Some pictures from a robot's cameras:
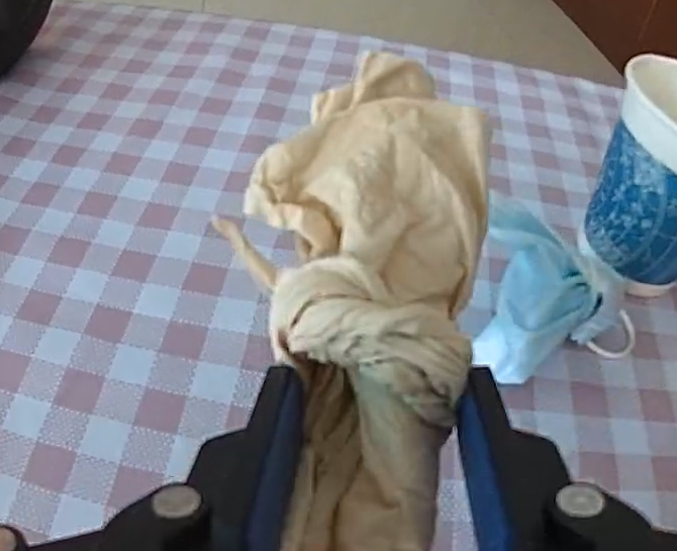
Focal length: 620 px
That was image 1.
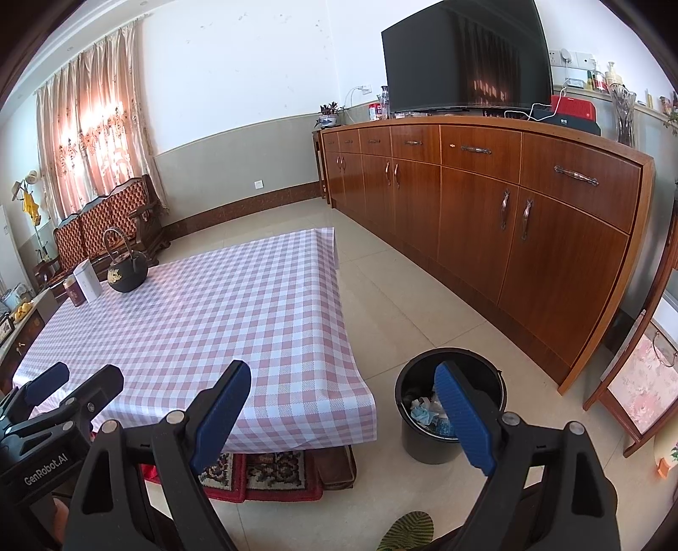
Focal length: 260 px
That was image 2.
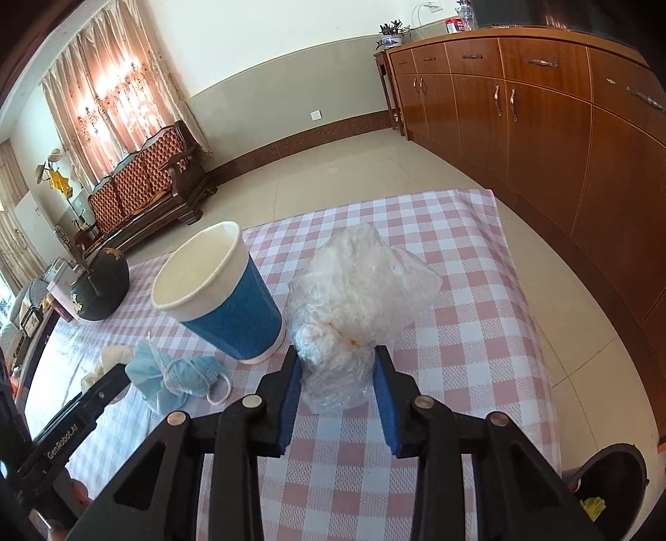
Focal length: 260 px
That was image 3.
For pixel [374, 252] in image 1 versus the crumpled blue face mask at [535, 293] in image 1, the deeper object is the crumpled blue face mask at [535, 293] in image 1.
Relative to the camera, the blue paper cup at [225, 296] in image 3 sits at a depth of 127mm.
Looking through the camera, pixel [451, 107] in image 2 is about 984mm away.
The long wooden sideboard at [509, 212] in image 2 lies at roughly 683mm from the camera.
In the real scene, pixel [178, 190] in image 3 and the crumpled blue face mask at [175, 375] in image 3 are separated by 1994mm, point to point.
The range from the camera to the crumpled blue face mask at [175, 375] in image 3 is 146mm.
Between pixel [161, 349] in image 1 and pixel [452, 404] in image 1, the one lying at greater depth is pixel [161, 349] in image 1.
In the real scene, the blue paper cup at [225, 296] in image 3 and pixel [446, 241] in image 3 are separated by 179mm, point to point.
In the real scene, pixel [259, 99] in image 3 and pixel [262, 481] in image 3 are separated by 2517mm, point to point.
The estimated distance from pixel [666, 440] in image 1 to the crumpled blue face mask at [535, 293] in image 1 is 80mm.
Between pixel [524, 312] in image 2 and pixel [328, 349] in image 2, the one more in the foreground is pixel [328, 349] in image 2.
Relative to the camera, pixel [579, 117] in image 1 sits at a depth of 345mm.
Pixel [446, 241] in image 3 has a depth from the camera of 205mm.
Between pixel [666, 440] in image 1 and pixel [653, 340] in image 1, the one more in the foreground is pixel [666, 440] in image 1.
